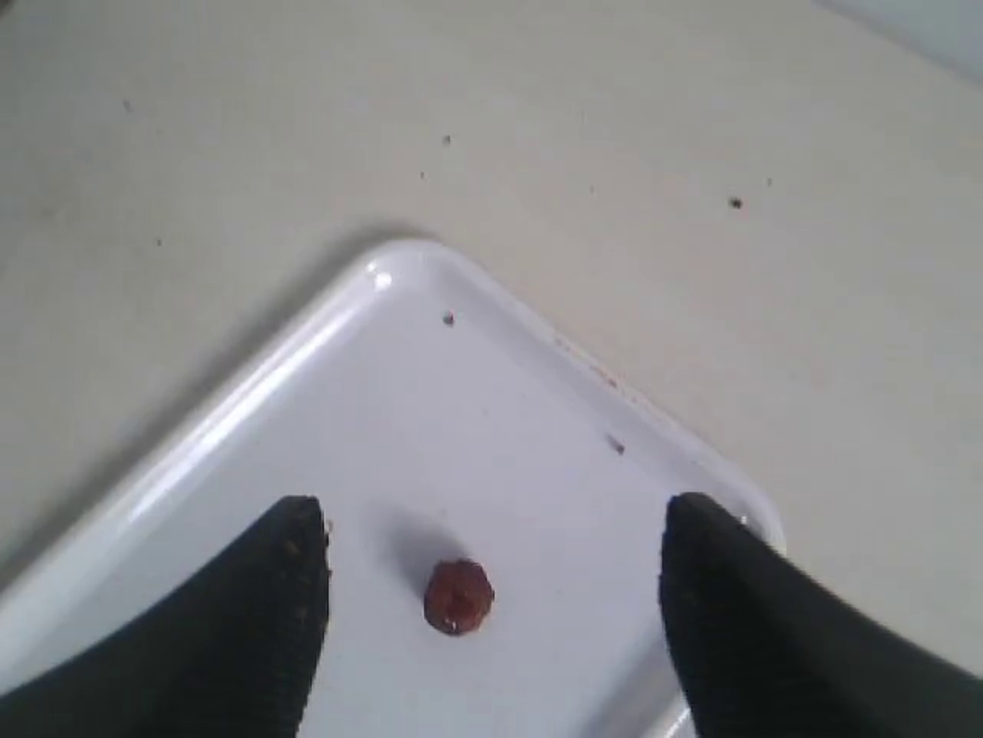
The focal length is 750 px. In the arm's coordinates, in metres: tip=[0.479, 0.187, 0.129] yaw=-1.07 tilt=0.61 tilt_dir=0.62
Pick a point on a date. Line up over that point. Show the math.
Date: pixel (460, 597)
Spot straight below the gripper: (520, 540)
Offset right in the picture ≈ -0.020 m
Offset up in the picture ≈ -0.018 m
Picture right, in the arm's axes = (cos(yaw), sin(yaw)) = (cos(-1.07), sin(-1.07)) = (0.480, -0.877)
Picture up, in the arm's axes = (-sin(yaw), cos(yaw)) = (0.877, 0.480)
Move = offset right × picture right + offset up × picture up = -0.020 × (0.480, -0.877) + (-0.018) × (0.877, 0.480) = (-0.025, 0.009) m
New position = tip + move = (0.479, 0.187) + (-0.025, 0.009) = (0.454, 0.196) m
Length of the move = √((-0.025)² + 0.009²) = 0.027 m
Lined up already (within 0.02 m)? 0.027 ≥ 0.02, so no
